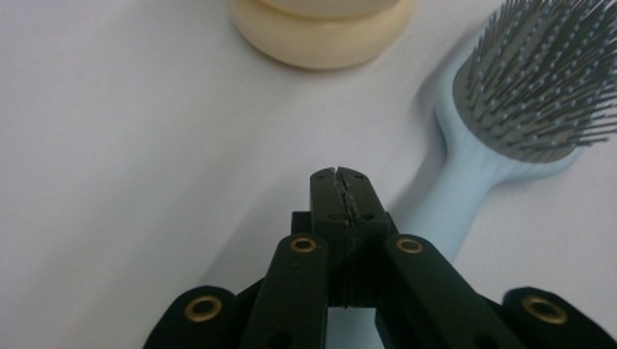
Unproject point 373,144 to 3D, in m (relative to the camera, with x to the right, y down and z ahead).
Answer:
(0.032, -0.015, 0.159)

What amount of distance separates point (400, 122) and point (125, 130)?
13.9 cm

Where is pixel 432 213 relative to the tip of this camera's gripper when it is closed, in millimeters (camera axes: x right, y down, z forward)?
(47, 10, 30)

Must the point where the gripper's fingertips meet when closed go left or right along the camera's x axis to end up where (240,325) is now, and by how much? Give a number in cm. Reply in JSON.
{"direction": "left", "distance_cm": 2.2}

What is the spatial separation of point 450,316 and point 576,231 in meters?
0.141

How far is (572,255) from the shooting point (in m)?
0.143

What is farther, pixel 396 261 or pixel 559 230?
pixel 559 230

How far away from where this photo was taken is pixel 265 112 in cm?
16.2

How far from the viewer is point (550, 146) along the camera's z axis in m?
0.138

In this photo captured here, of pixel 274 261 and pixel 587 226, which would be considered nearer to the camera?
pixel 274 261

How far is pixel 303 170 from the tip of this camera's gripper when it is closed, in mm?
41

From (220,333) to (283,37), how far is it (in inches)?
5.21

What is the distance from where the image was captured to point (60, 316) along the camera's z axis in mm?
124

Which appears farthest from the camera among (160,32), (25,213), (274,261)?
(160,32)

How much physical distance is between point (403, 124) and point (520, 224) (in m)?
0.072

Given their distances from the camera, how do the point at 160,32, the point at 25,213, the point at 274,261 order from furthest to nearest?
the point at 160,32, the point at 25,213, the point at 274,261

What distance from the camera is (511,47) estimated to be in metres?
0.147

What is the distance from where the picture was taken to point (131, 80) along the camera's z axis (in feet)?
0.545

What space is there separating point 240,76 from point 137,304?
0.119 m

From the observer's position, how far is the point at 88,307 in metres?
0.125

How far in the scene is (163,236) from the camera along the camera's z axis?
13.7 cm

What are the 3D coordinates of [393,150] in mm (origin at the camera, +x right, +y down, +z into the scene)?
(43, -12, 158)

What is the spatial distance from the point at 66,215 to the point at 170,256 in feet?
0.169

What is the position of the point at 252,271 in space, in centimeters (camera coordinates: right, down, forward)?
(-2.4, 4.1, 13.3)

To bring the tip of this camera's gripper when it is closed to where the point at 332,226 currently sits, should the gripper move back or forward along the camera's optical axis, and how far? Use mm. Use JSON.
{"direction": "back", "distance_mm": 35}

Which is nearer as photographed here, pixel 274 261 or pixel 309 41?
pixel 274 261

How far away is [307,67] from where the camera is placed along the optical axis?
163 millimetres
